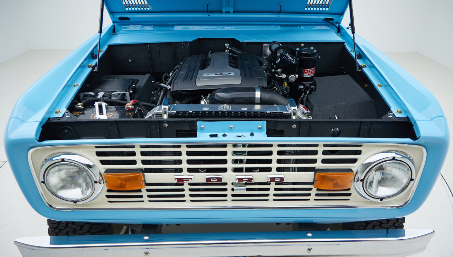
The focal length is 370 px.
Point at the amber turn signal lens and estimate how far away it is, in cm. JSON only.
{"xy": [124, 181], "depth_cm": 130.1}
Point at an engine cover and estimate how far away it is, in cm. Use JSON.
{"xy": [218, 72], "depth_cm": 178.2}
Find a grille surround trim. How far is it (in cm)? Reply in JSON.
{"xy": [226, 207], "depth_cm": 138.7}
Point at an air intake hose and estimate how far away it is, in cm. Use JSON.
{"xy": [246, 96], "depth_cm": 153.1}
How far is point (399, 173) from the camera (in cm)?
131.8
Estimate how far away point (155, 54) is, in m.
2.21
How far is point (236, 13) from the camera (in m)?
2.32
